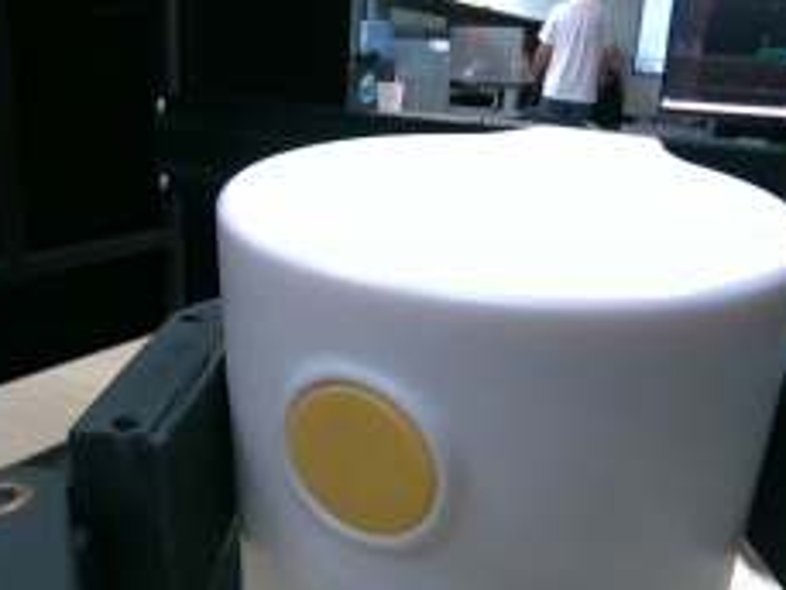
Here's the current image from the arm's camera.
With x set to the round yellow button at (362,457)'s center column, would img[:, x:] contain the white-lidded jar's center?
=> yes
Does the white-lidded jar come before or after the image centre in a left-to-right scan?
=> after
